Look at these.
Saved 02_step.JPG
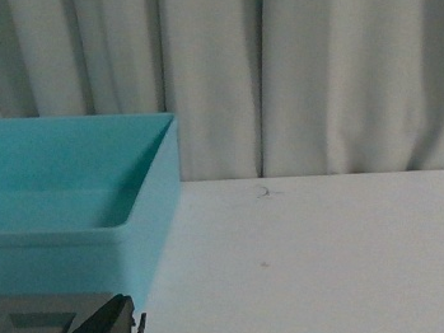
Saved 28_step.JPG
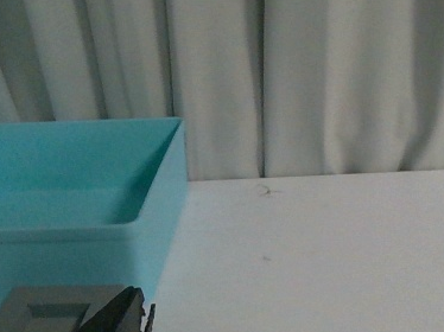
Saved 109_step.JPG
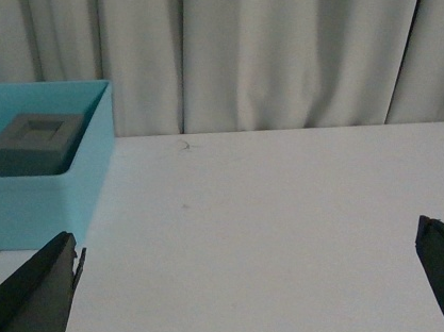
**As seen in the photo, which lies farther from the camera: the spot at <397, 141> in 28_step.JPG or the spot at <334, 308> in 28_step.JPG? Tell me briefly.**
The spot at <397, 141> in 28_step.JPG, it's more distant.

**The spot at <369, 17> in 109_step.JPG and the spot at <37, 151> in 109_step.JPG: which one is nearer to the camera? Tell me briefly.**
The closer one is the spot at <37, 151> in 109_step.JPG.

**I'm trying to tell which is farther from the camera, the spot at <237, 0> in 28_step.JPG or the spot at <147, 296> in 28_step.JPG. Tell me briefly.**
I think the spot at <237, 0> in 28_step.JPG.

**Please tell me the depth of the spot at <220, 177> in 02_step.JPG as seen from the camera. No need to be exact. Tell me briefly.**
Depth: 67 cm.

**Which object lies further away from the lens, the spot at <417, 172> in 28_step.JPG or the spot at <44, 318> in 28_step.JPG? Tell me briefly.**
I'd go with the spot at <417, 172> in 28_step.JPG.

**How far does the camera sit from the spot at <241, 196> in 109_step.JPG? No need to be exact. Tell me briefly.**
Maybe 54 cm.

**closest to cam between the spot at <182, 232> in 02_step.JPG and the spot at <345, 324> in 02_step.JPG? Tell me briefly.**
The spot at <345, 324> in 02_step.JPG is in front.

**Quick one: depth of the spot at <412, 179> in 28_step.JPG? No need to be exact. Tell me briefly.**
Roughly 63 cm from the viewpoint.

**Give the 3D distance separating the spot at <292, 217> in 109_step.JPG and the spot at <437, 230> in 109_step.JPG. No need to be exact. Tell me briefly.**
I get 42 cm.

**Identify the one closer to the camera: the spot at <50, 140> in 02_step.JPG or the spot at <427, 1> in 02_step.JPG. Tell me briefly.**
The spot at <427, 1> in 02_step.JPG sits closer.

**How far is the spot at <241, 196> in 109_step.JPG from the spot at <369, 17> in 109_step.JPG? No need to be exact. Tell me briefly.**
Roughly 30 cm in a straight line.

